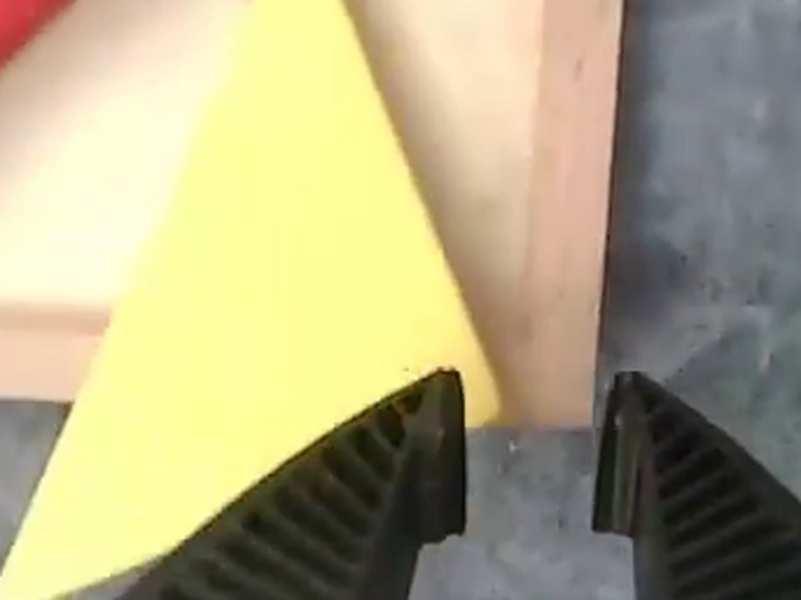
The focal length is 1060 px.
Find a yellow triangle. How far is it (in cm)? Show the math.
Pixel: (290, 297)
Edge pixels: (140, 264), (491, 417)
Span in the image = √((491 − 140)² + (417 − 264)²) = 383 px
Real span ≈ 5.2 cm
Depth = focal length × real span / span in the image = 1060 × 5.2 / 383 = 14.4 cm
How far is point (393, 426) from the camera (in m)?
0.117
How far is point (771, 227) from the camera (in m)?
0.149
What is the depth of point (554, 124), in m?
0.140
